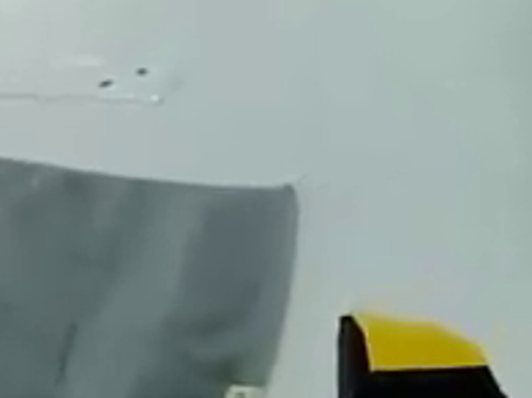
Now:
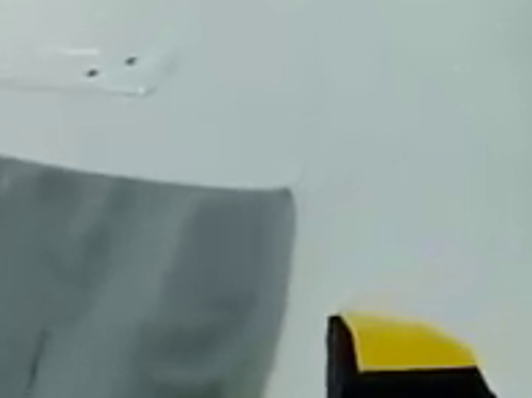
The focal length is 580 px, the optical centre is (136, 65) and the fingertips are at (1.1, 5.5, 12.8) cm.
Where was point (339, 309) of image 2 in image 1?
[350, 310]
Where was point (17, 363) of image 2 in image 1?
[47, 355]
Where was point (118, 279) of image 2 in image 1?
[135, 273]
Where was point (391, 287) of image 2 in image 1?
[393, 284]
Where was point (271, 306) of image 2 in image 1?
[276, 291]
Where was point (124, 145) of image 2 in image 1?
[139, 150]
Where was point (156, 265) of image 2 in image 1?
[171, 260]
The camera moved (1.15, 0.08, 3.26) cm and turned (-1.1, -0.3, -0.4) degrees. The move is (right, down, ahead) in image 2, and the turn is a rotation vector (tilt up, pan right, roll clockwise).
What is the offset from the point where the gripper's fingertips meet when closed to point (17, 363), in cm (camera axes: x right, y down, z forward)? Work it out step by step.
Match in image 1: (47, 355)
Lens distortion: too large to triangulate
Depth ≈ 25.0 cm
Right of the camera ≈ -5.8 cm
Down from the camera ≈ 14.5 cm
Offset = (right, down, depth) - fingertips = (-5.8, 14.5, 25.0) - (1.1, 5.5, 12.8) = (-6.9, 9.0, 12.2) cm
If I closed now, would that point be between the fingertips? no
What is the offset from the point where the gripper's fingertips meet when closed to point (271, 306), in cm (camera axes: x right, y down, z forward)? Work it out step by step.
Match in image 1: (276, 291)
Lens distortion: noticeable, but triangulation still works here
Corrected for the turn = (276, 291) rotated by (1.1, 0.3, 0.4) degrees = (277, 280)
Parallax in y = 280 - 306 = -26 px
Pixels from centre = 280 - 65 = 215 px
Depth = (focal length * move down - pixels from centre * move ahead) / parallax = (580 * 0.08 - 215 * 3.26) / (-26) = (46.4 - 700.9) / (-26) = -654.5 / (-26) = 25.2 cm
Right of the camera ≈ 6.3 cm
Down from the camera ≈ 11.4 cm
Offset = (right, down, depth) - fingertips = (6.3, 11.4, 25.2) - (1.1, 5.5, 12.8) = (5.2, 5.9, 12.4) cm
If I closed now, would that point be between the fingertips? no
